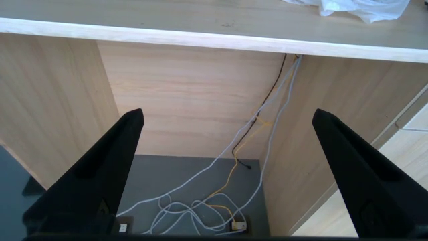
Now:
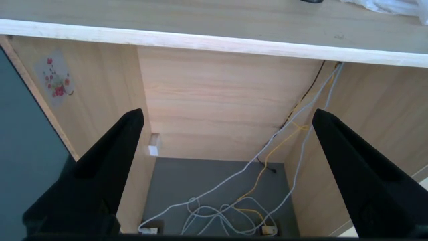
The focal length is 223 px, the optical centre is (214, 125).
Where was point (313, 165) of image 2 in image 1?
[280, 161]
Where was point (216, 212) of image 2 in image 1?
[186, 208]
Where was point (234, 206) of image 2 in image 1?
[205, 202]
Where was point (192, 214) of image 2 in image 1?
[163, 210]
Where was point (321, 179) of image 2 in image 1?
[285, 174]
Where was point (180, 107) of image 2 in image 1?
[148, 103]
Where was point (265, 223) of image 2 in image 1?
[233, 219]
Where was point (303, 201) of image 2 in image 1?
[272, 197]
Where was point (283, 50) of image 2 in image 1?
[147, 35]
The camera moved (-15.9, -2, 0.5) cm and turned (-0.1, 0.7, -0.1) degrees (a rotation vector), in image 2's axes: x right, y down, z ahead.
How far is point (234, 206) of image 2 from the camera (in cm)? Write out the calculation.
Same point in image 1: (205, 202)
Lens distortion: small
With the camera's turn undone = (205, 202) rotated by (0.1, -0.7, 0.1) degrees = (202, 202)
Parallax in x = 202 - 234 = -32 px
Pixels from centre = 202 - 214 = -12 px
Depth = (focal length · move right - pixels from centre · move ahead) / parallax = (223 · (-15.9) - (-12) · 0.5) / (-32) = (-3545.7 - (-6)) / (-32) = -3539.7 / (-32) = 110.6 cm
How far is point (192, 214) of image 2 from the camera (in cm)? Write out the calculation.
Same point in image 1: (163, 210)
Lens distortion: small
With the camera's turn undone = (163, 210) rotated by (0.1, -0.7, 0.1) degrees = (160, 210)
Parallax in x = 160 - 192 = -32 px
Pixels from centre = 160 - 214 = -54 px
Depth = (focal length · move right - pixels from centre · move ahead) / parallax = (223 · (-15.9) - (-54) · 0.5) / (-32) = (-3545.7 - (-27)) / (-32) = -3518.7 / (-32) = 110.0 cm
